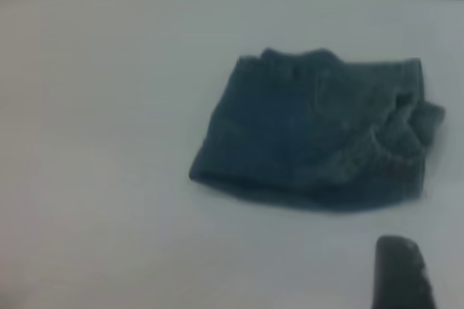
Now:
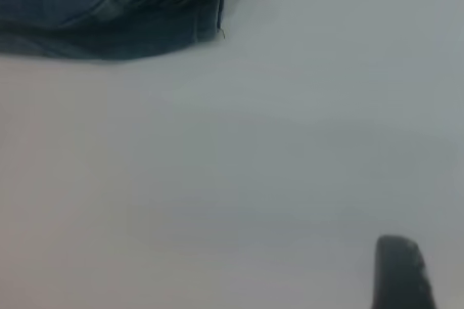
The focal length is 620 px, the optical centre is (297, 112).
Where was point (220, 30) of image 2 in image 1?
[423, 190]
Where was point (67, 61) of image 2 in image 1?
[307, 212]
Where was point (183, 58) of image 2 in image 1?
[394, 213]
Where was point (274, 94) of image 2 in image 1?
out of view
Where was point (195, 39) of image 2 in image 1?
[403, 197]
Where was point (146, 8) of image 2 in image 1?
[368, 175]
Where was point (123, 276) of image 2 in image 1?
out of view
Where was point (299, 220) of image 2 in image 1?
out of view
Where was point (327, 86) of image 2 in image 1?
out of view
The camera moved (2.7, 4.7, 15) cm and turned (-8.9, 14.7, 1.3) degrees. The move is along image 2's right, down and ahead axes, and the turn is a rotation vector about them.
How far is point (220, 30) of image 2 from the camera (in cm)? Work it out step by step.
Same point in image 1: (423, 190)
Lens distortion: small
Corrected for the turn = (423, 190) rotated by (8.9, -14.7, -1.3) degrees = (262, 91)
Shift in y = 91 - 30 = 61 px
Pixels from centre = 91 - 112 = -21 px
Depth = (focal length * move down - pixels from centre * move ahead) / shift = (620 * 4.7 - (-21) * 15) / 61 = (2914 - (-315)) / 61 = 3229 / 61 = 52.9 cm
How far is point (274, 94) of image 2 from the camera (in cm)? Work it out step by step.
Same point in image 1: out of view, so can't triangulate
Depth by eye ~ 49.6 cm
